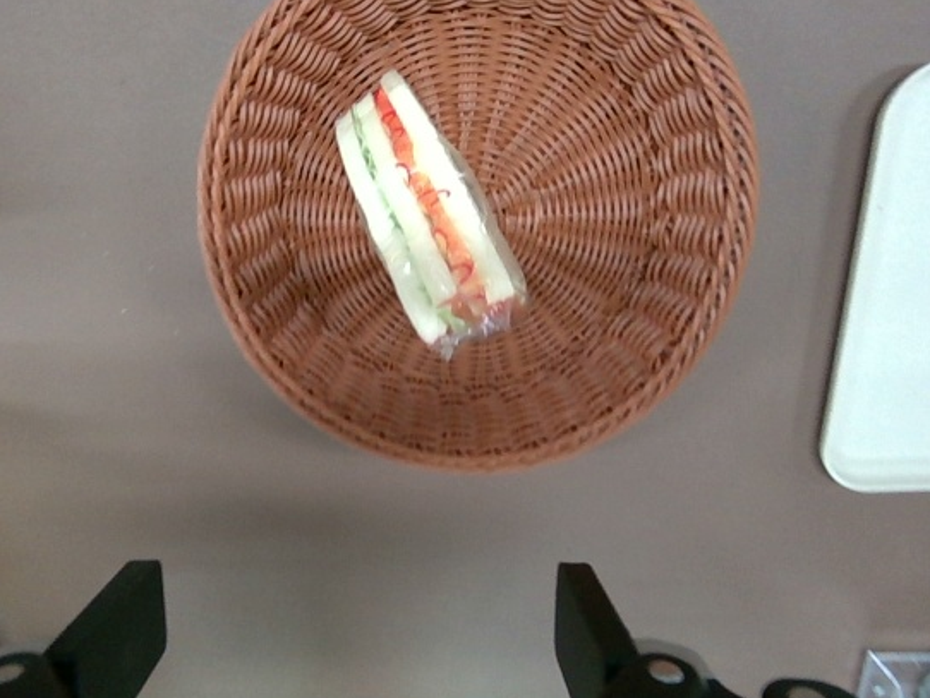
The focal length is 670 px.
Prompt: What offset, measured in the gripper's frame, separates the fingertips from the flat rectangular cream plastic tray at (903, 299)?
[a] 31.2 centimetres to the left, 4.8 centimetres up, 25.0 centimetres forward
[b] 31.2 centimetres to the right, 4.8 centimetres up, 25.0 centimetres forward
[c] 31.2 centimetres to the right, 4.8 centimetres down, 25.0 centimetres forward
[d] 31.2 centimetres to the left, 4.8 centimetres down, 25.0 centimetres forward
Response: [b]

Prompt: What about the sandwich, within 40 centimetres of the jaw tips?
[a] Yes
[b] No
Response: [a]

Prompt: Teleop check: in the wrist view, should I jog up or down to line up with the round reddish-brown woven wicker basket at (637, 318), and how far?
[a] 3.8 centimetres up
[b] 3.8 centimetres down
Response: [a]

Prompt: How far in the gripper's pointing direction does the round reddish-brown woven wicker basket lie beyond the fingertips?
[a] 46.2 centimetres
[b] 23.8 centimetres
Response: [b]

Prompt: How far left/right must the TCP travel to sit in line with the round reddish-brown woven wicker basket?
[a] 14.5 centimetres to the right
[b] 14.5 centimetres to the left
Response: [a]

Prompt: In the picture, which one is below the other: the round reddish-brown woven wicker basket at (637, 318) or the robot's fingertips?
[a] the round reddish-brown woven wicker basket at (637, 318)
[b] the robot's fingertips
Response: [b]

